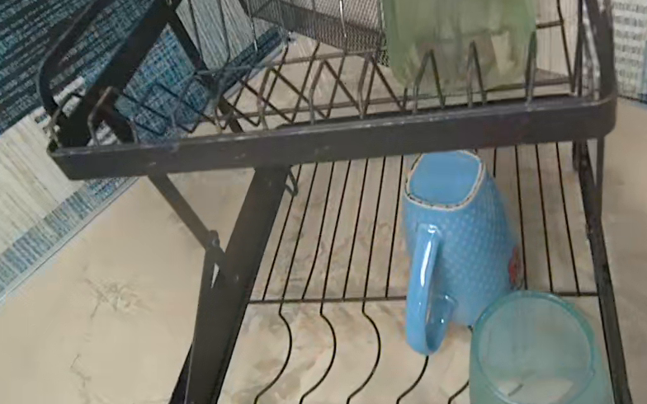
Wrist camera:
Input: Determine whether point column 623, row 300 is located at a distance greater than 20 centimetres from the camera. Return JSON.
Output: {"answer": true}
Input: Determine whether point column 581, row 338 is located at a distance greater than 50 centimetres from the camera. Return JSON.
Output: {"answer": false}
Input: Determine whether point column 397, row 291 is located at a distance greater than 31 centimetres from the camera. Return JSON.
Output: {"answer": true}
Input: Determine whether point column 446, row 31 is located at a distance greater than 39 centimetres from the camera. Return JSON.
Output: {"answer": false}
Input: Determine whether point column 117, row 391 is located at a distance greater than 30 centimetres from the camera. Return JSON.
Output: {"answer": true}
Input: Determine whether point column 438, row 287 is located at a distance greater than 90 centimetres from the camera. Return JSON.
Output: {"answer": false}
